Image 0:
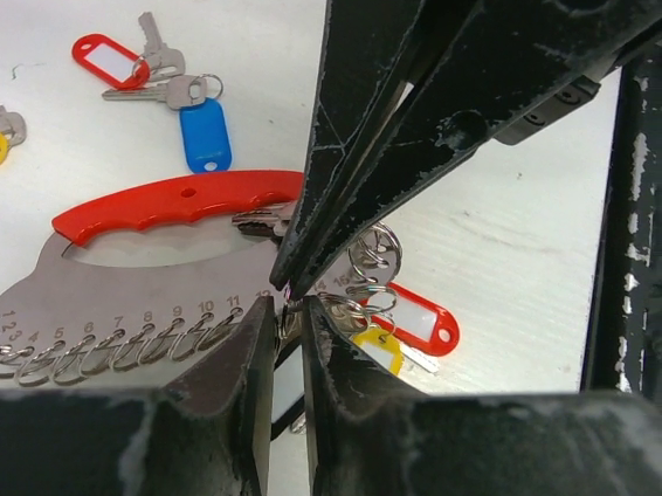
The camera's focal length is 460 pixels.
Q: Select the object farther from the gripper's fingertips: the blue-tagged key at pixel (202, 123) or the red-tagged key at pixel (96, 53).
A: the red-tagged key
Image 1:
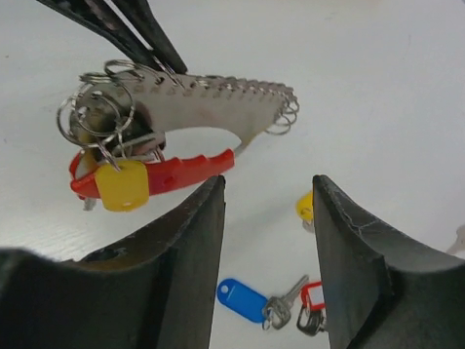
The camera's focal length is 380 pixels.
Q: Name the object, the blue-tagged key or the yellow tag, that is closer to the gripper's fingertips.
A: the yellow tag
